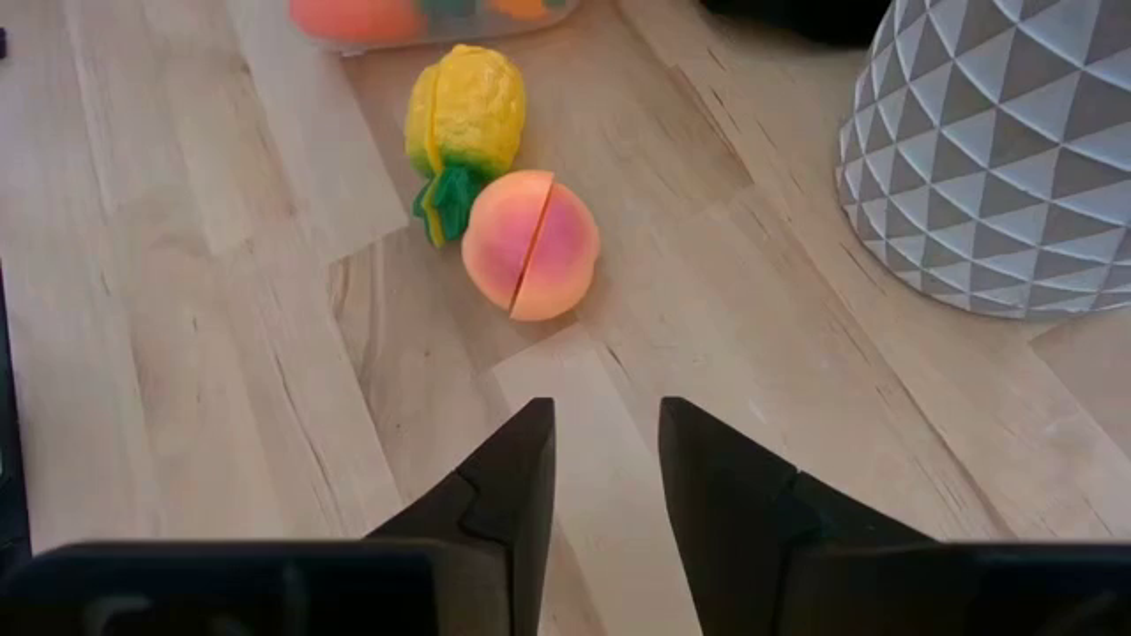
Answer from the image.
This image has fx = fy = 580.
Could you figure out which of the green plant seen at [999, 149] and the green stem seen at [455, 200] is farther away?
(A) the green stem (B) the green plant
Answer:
A
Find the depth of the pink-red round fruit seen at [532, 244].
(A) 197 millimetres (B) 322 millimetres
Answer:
A
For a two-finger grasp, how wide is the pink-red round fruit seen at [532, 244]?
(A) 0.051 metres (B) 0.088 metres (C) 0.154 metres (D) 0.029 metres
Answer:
A
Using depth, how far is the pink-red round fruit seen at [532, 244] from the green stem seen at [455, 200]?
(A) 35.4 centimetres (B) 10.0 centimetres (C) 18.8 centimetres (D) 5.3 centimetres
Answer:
D
